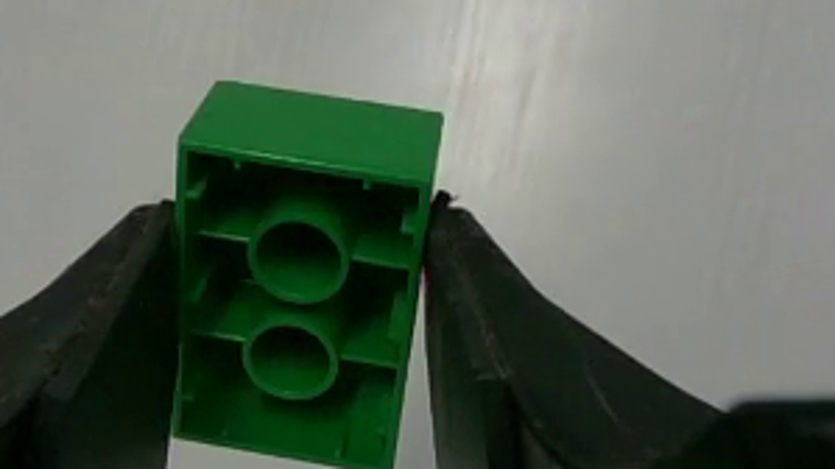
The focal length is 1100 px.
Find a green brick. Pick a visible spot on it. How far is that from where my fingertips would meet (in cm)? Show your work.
Where the fingertips would meet: pixel (301, 238), depth ≈ 14.9 cm
Green brick: pixel (305, 191), depth ≈ 13.7 cm
Ahead = object depth − fingertip depth = 13.7 − 14.9 = -1.2 cm
Right of the fingertips ≈ 0.1 cm
Down from the fingertips ≈ -0.7 cm
Straight-line distance = √(ahead² + right² + down²) = √((-1.2)² + 0.1² + (-0.7)²) = 1.4 cm
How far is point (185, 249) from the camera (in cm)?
13.7
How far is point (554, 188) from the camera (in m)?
0.34
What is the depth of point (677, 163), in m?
0.34
